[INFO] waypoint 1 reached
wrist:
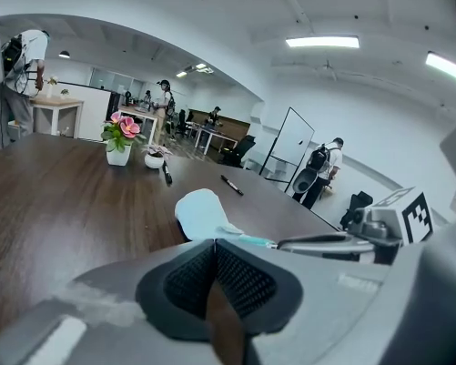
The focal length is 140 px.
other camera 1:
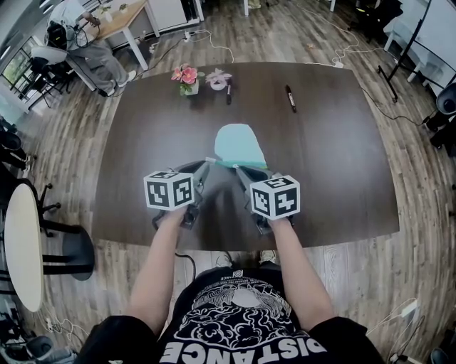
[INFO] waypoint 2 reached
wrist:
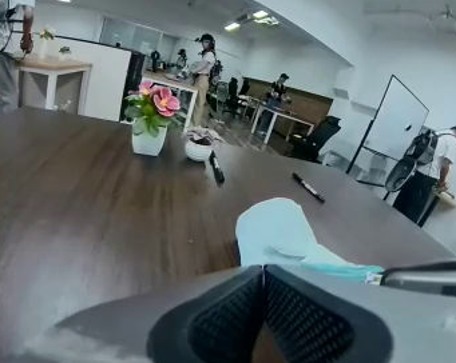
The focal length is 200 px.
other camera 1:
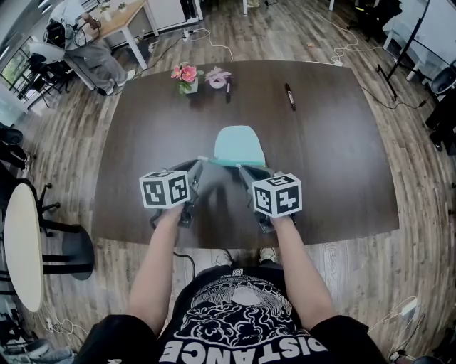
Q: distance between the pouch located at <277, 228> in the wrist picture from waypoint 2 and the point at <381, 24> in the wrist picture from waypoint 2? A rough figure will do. Close to 4.3 metres.
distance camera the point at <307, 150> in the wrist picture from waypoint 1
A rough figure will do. The depth is 2.8 metres.
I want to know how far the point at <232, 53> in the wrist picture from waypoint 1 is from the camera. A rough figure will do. Maybe 2.2 metres.
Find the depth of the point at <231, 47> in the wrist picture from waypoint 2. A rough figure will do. The camera is 4.5 metres from the point at <231, 47> in the wrist picture from waypoint 2.
